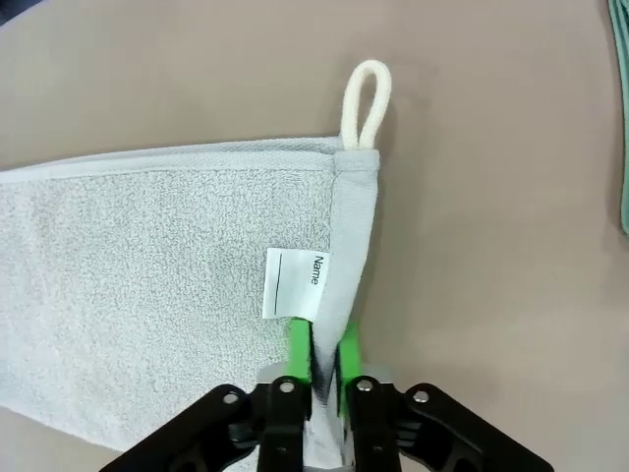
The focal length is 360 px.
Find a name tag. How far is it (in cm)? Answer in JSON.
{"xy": [295, 283], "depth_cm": 14.8}
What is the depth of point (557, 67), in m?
0.126
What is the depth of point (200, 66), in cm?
13.8
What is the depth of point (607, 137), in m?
0.130
